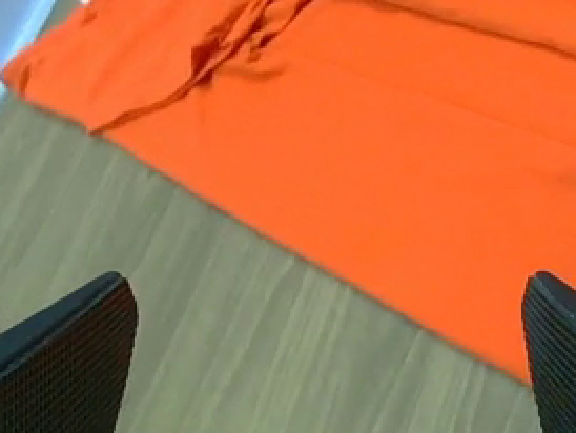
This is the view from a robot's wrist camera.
The camera is separated from the point at x=242, y=234 by 47 cm.
Between the point at x=169, y=356 and the point at x=116, y=406, the object deeper in the scene is the point at x=169, y=356.
The point at x=381, y=36 sits 46 cm from the camera.
Along the camera's viewing axis, the point at x=87, y=255 is 55 cm out.
